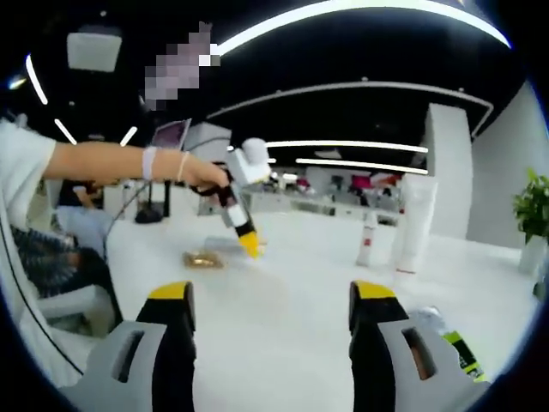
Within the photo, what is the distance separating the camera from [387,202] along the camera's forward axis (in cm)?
349.0

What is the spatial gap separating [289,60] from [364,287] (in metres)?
2.96

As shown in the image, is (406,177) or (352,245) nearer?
(406,177)

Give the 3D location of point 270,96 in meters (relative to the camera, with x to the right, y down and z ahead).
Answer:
(-0.045, -2.059, 3.013)

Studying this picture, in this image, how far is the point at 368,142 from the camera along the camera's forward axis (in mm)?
4050

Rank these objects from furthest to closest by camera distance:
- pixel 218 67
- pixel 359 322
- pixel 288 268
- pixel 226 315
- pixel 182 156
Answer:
pixel 218 67 → pixel 288 268 → pixel 182 156 → pixel 226 315 → pixel 359 322

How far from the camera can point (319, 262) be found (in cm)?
35.0

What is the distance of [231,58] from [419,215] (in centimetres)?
314.2

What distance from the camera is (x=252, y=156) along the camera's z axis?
0.30 meters

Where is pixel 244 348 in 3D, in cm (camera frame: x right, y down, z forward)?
(-2.4, 12.4, 12.0)

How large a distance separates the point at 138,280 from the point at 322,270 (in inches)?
11.85

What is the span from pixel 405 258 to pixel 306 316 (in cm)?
17.9

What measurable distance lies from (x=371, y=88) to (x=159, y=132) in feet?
9.87

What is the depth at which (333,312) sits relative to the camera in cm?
18.4

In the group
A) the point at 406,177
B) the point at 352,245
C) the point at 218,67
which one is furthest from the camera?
the point at 218,67

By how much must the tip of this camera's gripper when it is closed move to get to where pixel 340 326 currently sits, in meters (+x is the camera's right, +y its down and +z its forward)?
(0.061, 0.076, 0.028)

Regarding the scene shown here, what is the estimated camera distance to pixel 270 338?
0.452 feet

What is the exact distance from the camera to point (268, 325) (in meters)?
0.16

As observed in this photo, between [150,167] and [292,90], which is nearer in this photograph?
[150,167]

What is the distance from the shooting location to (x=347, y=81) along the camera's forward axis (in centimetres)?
215.2

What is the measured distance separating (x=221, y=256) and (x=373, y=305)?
29.8 cm

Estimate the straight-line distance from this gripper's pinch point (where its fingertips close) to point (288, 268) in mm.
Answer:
193

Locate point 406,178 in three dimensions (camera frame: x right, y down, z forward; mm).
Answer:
(209, -41, 228)

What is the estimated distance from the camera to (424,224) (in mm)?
206

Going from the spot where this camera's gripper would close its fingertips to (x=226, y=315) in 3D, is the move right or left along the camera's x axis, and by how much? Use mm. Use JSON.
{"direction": "left", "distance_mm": 60}

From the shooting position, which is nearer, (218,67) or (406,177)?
(406,177)

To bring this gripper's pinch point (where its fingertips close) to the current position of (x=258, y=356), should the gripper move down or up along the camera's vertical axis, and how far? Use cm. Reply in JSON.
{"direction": "down", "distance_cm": 7.0}
